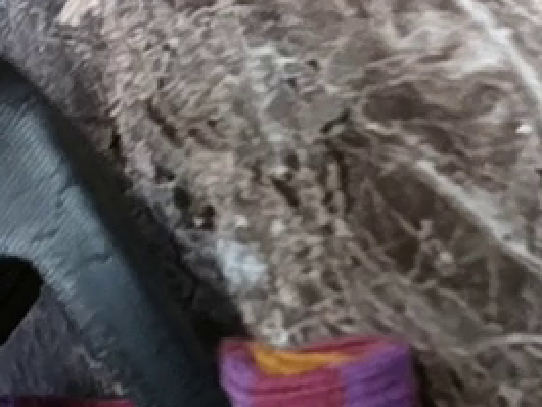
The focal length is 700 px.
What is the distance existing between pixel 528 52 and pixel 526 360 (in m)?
0.042

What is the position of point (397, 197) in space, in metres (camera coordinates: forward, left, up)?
(0.099, -0.018, 0.001)

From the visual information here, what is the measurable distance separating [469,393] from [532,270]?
0.063 ft

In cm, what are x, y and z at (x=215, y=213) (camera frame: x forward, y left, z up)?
(11.9, 0.9, -0.2)

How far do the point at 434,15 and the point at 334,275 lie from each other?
41mm

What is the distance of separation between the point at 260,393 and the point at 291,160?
0.120ft

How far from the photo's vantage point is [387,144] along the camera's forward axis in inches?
3.97

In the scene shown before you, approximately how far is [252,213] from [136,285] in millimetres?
39

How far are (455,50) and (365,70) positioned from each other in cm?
1.4

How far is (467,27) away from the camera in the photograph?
9.5 centimetres

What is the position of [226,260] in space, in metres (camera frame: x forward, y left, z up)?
(0.117, 0.008, -0.009)

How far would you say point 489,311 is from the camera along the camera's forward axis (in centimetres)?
9.0

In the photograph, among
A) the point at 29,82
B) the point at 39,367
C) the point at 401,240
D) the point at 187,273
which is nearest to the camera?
the point at 29,82

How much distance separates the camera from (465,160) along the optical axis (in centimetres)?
9.4

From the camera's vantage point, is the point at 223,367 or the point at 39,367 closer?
the point at 223,367

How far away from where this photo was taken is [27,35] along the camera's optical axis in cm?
15.8

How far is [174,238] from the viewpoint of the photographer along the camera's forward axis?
12.4cm

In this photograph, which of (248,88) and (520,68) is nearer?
(520,68)

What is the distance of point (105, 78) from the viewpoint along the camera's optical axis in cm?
13.9

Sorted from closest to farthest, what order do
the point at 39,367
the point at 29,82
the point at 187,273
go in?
1. the point at 29,82
2. the point at 187,273
3. the point at 39,367

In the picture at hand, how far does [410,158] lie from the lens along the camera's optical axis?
99mm

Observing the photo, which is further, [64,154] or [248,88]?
[248,88]

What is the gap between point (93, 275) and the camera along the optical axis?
76 mm
